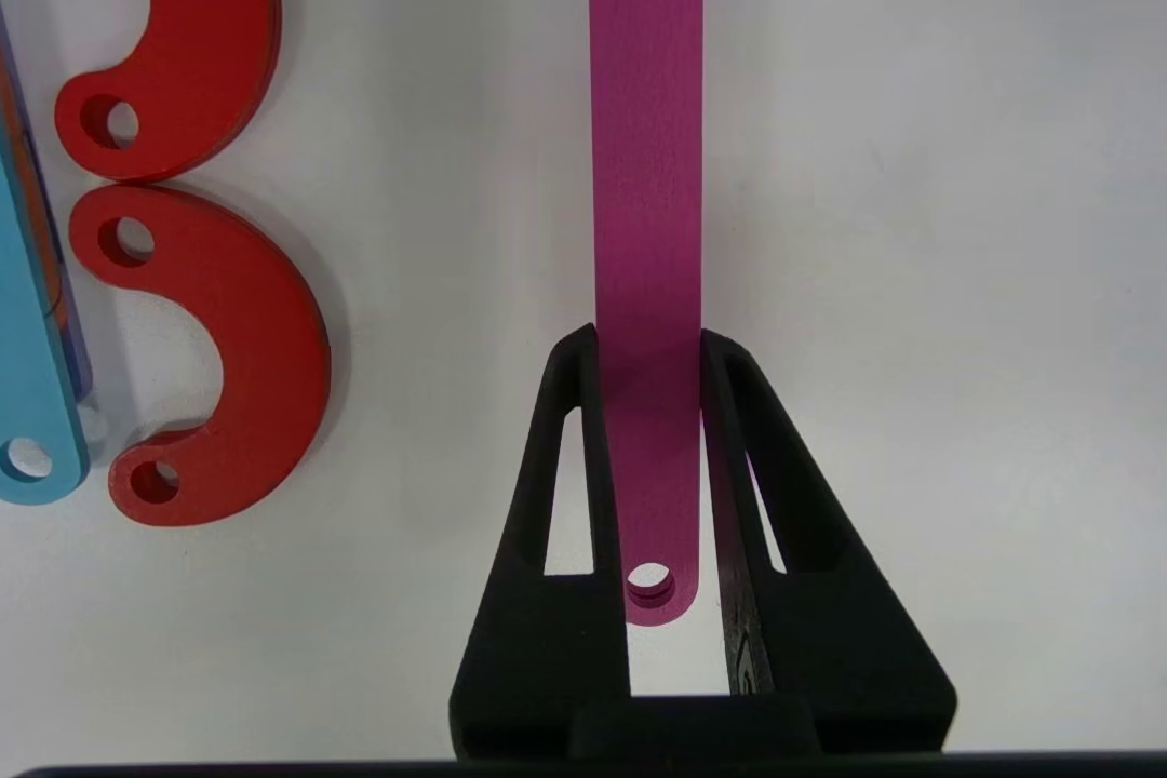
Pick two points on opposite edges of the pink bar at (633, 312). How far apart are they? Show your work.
Physical size ≈ 1.8 cm
Endpoints: (597, 312), (700, 312)
Size in the image = 700 - 597 = 103 px
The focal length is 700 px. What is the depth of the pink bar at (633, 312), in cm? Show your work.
Distance = focal length * physical size / size in the image = 700 * 1.8 / 103 = 12.2 cm
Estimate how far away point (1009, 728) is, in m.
0.209
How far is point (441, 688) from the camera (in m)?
0.178
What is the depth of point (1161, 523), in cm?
19.6
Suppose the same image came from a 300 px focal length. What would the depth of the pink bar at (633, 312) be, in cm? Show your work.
Distance = focal length * physical size / size in the image = 300 * 1.8 / 103 = 5.2 cm
